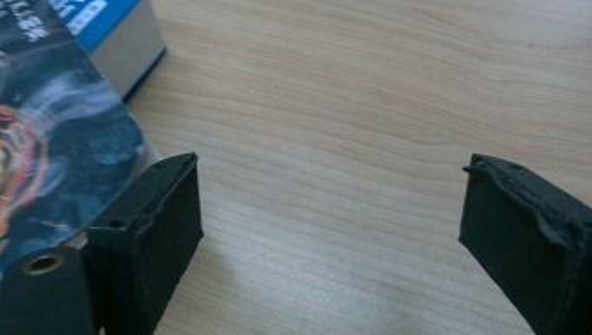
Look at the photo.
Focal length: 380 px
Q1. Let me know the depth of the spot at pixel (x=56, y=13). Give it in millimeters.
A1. Approximately 154 millimeters.

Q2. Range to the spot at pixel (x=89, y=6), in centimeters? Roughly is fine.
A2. Approximately 17 centimeters.

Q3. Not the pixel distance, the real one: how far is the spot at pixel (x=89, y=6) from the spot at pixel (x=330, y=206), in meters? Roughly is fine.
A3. Around 0.14 meters.

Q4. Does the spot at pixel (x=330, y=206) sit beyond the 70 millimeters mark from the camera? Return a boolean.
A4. True

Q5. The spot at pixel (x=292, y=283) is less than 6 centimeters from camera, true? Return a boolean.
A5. False

